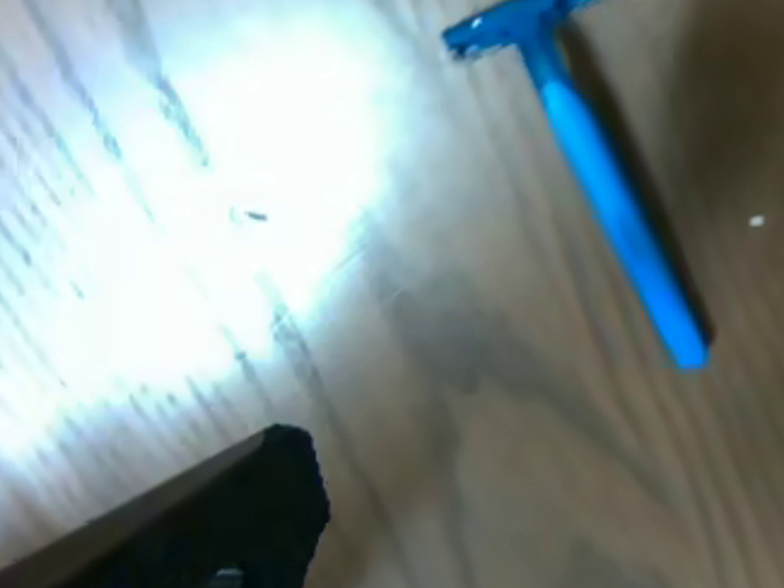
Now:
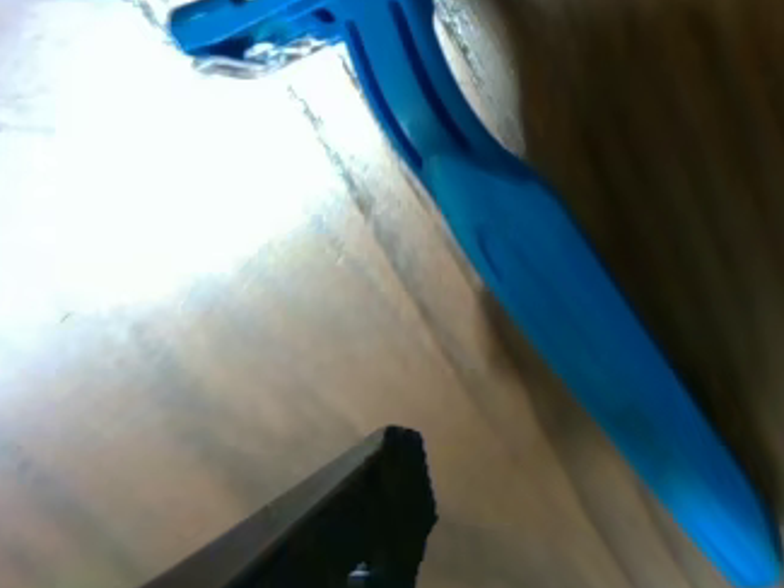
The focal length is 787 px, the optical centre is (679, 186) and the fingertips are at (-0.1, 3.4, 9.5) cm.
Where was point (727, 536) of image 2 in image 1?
[671, 319]
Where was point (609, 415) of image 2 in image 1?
[609, 228]
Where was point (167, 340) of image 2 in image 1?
[379, 218]
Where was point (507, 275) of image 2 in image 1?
[570, 142]
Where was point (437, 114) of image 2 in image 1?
[550, 66]
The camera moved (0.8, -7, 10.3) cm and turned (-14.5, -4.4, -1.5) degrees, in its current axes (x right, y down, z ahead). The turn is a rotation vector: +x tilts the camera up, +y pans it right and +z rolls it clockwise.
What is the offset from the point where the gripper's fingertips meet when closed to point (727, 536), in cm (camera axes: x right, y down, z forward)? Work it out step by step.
Same point in image 1: (671, 319)
Lens distortion: small
Corrected for the turn = (671, 319) rotated by (14.5, 4.4, 1.5) degrees = (731, 119)
Shift in y = 119 - 536 = -417 px
Pixels from centre = 119 - 186 = -67 px
Depth = (focal length · move down - pixels from centre · move ahead) / shift = (787 · (-7) - (-67) · 10.3) / (-417) = (-5509 - (-690.1)) / (-417) = -4818.9 / (-417) = 11.6 cm
Right of the camera = (x - centre x) · depth / focal length = (727 - 679) · 11.6 / 787 = 0.7 cm
Down from the camera = (y - centre y) · depth / focal length = (536 - 186) · 11.6 / 787 = 5.2 cm
Offset = (right, down, depth) - fingertips = (0.7, 5.2, 11.6) - (-0.1, 3.4, 9.5) = (0.8, 1.8, 2.1) cm
Between the fingers? no
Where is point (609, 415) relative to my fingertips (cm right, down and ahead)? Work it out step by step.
Same point in image 1: (609, 228)
Lens distortion: small
Corrected for the turn = (609, 228) rotated by (14.5, 4.4, 1.5) degrees = (671, 26)
Shift in y = 26 - 415 = -389 px
Pixels from centre = 26 - 186 = -160 px
Depth = (focal length · move down - pixels from centre · move ahead) / shift = (787 · (-7) - (-160) · 10.3) / (-389) = (-5509 - (-1648)) / (-389) = -3861 / (-389) = 9.9 cm
Right of the camera = (x - centre x) · depth / focal length = (609 - 679) · 9.9 / 787 = -0.9 cm
Down from the camera = (y - centre y) · depth / focal length = (415 - 186) · 9.9 / 787 = 2.9 cm
Offset = (right, down, depth) - fingertips = (-0.9, 2.9, 9.9) - (-0.1, 3.4, 9.5) = (-0.8, -0.5, 0.4) cm
Between the fingers? maybe
